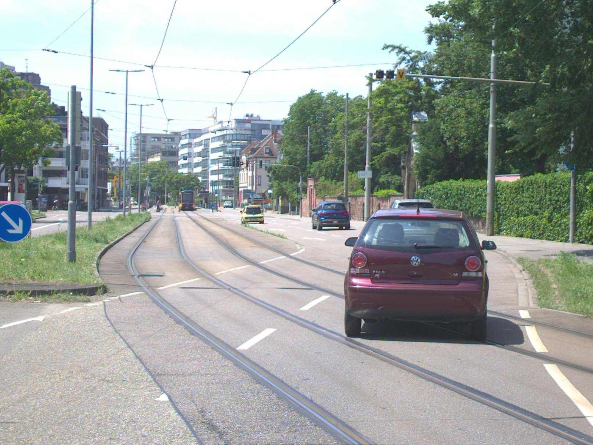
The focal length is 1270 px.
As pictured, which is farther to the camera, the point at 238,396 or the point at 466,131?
the point at 466,131

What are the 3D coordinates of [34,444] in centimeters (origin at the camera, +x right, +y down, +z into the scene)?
(-160, 135, 778)

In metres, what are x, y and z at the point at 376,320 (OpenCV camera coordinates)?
(0.85, 1.03, 13.50)

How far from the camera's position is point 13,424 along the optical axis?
841 cm

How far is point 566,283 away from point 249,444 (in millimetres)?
16726

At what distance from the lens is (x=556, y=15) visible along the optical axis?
113 ft

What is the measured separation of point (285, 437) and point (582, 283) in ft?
49.6

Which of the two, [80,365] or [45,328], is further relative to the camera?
[45,328]

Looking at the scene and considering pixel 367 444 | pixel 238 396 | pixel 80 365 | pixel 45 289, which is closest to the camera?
pixel 367 444

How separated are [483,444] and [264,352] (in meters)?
4.94

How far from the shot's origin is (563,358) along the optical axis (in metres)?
12.5

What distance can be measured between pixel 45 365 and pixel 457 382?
3.70 m

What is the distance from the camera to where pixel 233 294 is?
2068 cm

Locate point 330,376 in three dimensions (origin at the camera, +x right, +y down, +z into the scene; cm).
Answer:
(29, 133, 1107)

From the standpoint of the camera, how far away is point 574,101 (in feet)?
114

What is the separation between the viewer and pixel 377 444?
26.1ft

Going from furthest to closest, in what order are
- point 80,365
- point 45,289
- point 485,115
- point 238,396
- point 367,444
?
point 485,115, point 45,289, point 80,365, point 238,396, point 367,444

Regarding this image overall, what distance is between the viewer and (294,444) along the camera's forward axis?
7.94m

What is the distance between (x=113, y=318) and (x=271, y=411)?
23.7 feet

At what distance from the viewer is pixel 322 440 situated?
8.06 metres

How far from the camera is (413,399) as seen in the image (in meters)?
9.82

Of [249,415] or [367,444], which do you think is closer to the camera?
[367,444]

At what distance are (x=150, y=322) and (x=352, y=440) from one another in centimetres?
782
